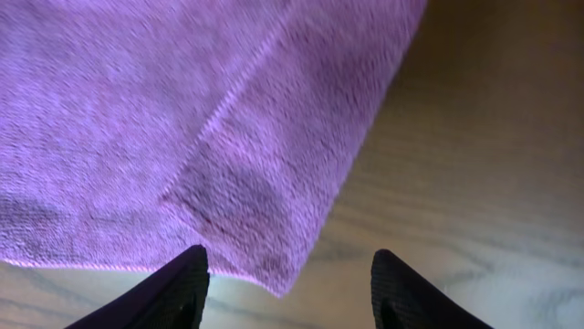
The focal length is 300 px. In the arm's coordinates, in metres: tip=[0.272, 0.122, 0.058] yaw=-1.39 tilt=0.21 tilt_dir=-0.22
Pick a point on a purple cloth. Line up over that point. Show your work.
Purple cloth: pixel (189, 106)
Where the gripper would land: (279, 199)
Error right in the image ≈ -0.045 m
Error up in the image ≈ 0.049 m
Image right, in the arm's axes = (cos(yaw), sin(yaw)) = (cos(-1.39), sin(-1.39)) = (0.180, -0.984)
Image up, in the arm's axes = (-sin(yaw), cos(yaw)) = (0.984, 0.180)
Move = error right × image right + error up × image up = -0.045 × (0.180, -0.984) + 0.049 × (0.984, 0.180) = (0.040, 0.053) m
Target = tip + move = (0.272, 0.122) + (0.040, 0.053) = (0.312, 0.175) m
Distance to move = √(0.040² + 0.053²) = 0.066 m
Lined up to begin with (within 0.02 m)? 0.066 ≥ 0.02, so no
